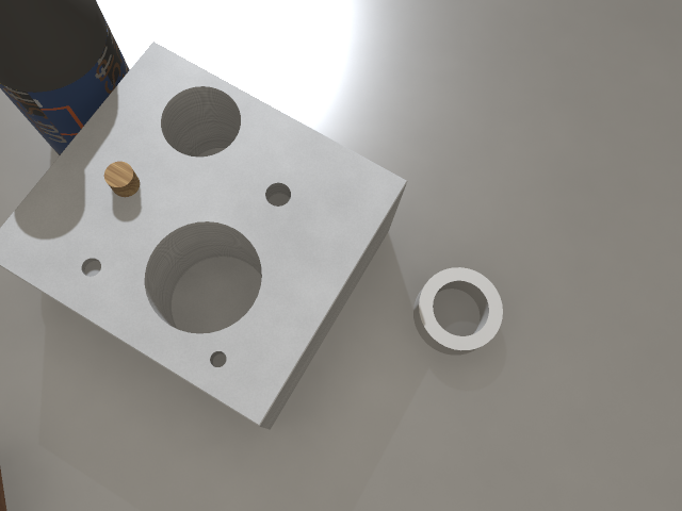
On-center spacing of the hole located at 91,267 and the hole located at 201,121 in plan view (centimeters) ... 8.9
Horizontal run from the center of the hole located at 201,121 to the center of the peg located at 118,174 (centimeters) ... 4.9
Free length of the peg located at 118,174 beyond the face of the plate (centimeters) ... 1.2
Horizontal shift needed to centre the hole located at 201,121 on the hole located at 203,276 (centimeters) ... 8.1
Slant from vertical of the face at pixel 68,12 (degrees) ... 30
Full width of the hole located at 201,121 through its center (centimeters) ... 4.0
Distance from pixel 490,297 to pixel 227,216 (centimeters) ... 15.5
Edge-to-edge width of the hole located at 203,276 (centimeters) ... 5.4
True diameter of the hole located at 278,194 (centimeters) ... 1.2
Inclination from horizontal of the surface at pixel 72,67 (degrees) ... 90
